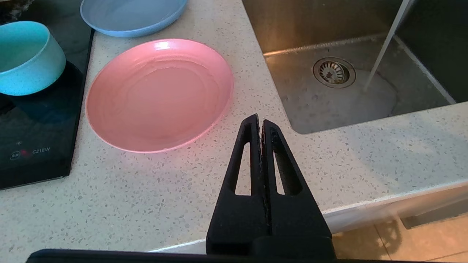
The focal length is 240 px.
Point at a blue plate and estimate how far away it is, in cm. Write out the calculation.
Position in the image: (132, 15)
Edges: (82, 18), (177, 18)
Size in pixels = 177 − 82 = 95 px
Real size ≈ 17.3 cm
Distance = focal length × real size / size in pixels = 240 × 17.3 / 95 = 43.7 cm
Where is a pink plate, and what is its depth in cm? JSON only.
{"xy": [160, 94], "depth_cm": 36.9}
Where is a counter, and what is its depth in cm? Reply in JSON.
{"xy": [146, 197], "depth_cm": 27.6}
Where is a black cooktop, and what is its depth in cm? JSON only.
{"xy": [33, 139], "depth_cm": 32.0}
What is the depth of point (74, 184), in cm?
28.7
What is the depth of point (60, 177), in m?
0.289
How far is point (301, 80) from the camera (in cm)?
64.4
